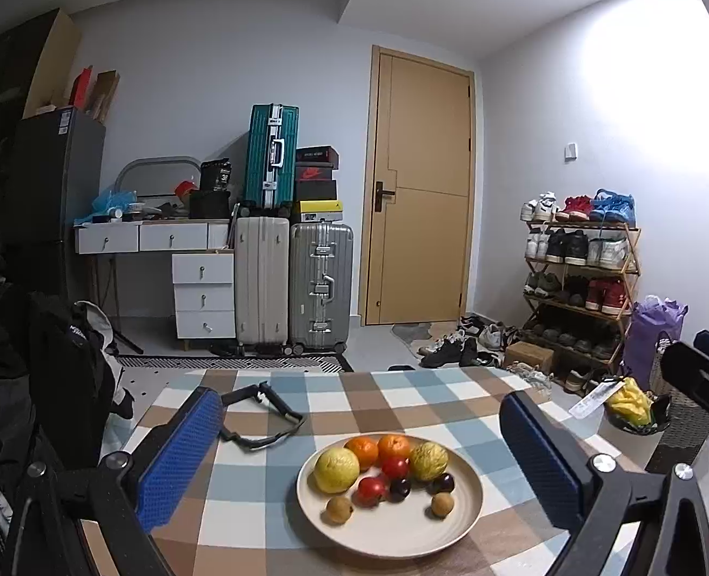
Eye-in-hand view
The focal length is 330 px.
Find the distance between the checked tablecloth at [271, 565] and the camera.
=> Roughly 20.9 centimetres.
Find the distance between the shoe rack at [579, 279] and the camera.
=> Roughly 146.9 centimetres.
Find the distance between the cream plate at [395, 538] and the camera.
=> Roughly 25.0 centimetres.
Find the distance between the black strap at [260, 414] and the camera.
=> Roughly 47.1 centimetres.
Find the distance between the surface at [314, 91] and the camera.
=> Roughly 205.0 centimetres.
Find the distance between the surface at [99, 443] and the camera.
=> Roughly 52.3 centimetres.
